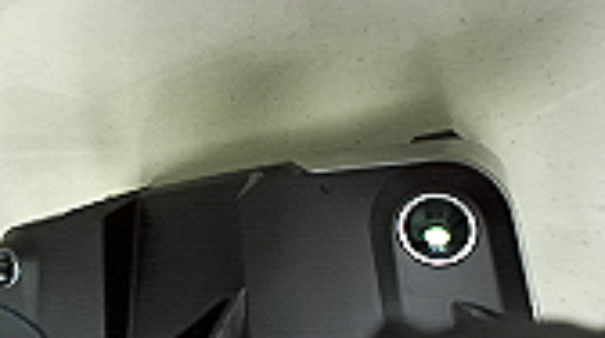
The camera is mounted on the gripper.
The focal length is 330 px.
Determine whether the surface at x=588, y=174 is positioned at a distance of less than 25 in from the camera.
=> Yes.
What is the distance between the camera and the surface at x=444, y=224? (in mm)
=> 234 mm.
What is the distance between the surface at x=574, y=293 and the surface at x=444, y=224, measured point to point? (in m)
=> 0.359 m.
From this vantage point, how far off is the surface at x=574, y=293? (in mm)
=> 439 mm.
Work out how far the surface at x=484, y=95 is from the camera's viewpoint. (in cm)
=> 48.3 cm.
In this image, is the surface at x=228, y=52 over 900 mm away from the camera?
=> No.
